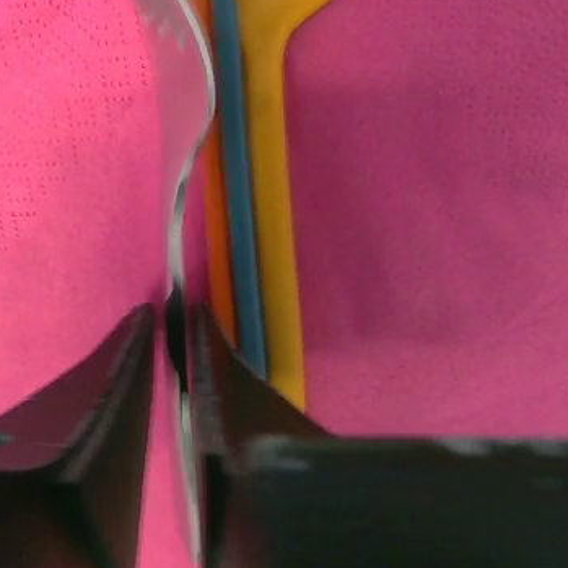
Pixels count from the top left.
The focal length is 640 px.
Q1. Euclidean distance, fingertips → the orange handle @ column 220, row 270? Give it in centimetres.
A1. 2

